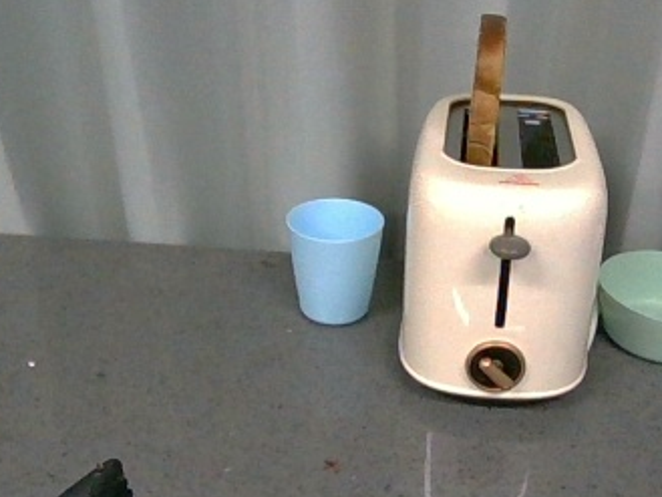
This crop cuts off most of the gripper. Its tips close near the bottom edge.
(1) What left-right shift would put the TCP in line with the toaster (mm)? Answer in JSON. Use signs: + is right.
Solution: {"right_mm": 63}
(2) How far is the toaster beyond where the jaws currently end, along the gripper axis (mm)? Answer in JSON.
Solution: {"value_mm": 371}
